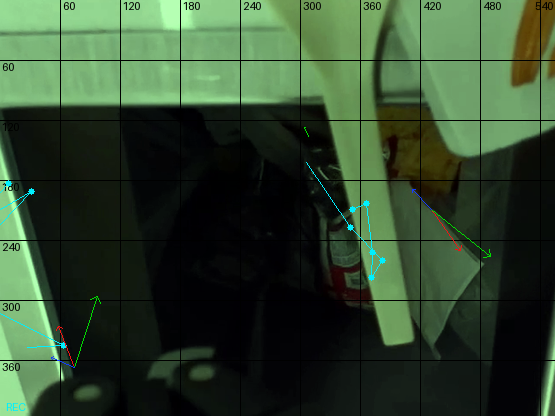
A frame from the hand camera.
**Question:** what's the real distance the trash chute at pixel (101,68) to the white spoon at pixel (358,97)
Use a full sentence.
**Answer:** The distance of the trash chute at pixel (101,68) from the white spoon at pixel (358,97) is about 6.6 centimetres.

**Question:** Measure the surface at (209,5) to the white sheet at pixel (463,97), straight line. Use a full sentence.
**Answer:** Taking depth into account, the surface at (209,5) and the white sheet at pixel (463,97) are 6.6 centimetres apart.

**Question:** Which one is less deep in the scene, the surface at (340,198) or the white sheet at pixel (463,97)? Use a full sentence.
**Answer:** Between the surface at (340,198) and the white sheet at pixel (463,97), the lens is nearest to the white sheet at pixel (463,97).

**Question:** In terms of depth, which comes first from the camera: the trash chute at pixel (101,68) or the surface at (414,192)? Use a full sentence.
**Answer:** Comparing how far the trash chute at pixel (101,68) and the surface at (414,192) are from the camera, the nearer is the trash chute at pixel (101,68).

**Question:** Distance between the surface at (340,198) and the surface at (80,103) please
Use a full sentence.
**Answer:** Between the surface at (340,198) and the surface at (80,103), the distance is 30.2 centimetres.

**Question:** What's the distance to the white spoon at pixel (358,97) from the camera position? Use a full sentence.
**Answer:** The distance from the camera to the white spoon at pixel (358,97) is 15.9 centimetres.

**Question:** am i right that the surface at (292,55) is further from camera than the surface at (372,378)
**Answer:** no

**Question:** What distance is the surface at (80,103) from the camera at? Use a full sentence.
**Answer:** From the lens, the surface at (80,103) is about 17.0 centimetres away.

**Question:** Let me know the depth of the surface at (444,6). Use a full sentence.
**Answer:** Measured from the camera, the surface at (444,6) is 14.8 centimetres away.

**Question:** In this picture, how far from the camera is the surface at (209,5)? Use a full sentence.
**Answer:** The depth of the surface at (209,5) is 15.7 centimetres.

